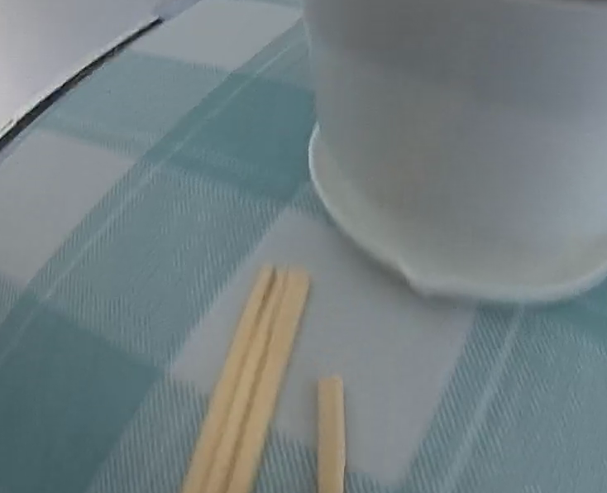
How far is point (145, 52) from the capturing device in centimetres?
26.5

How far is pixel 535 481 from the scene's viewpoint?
0.380 ft

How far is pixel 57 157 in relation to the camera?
0.705 feet

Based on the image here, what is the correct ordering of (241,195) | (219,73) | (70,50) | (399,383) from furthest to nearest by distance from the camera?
(70,50), (219,73), (241,195), (399,383)

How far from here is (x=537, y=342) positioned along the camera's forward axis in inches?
5.59

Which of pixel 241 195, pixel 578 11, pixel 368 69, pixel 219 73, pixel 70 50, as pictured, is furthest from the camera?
pixel 70 50

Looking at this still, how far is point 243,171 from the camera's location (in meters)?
0.195

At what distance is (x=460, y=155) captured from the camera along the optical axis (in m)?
0.115

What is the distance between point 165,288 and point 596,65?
137 millimetres

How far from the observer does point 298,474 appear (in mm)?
122

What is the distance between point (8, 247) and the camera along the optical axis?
184 millimetres

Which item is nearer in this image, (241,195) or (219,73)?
(241,195)

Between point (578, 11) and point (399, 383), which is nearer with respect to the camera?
point (578, 11)

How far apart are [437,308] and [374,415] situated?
0.040m

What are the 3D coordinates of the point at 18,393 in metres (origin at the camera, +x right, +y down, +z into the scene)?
(-0.094, 0.042, 0.144)

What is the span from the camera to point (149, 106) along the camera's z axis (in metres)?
0.231

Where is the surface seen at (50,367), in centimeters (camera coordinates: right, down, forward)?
(-8.3, 3.5, 14.8)

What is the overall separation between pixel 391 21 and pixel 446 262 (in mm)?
72

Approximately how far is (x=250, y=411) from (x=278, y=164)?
0.099 metres

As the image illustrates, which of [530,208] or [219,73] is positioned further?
[219,73]

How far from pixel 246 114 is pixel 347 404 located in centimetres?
13.7

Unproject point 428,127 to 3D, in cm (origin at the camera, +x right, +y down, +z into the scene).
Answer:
(2.8, -2.9, 11.4)

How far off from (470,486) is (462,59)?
0.103 metres
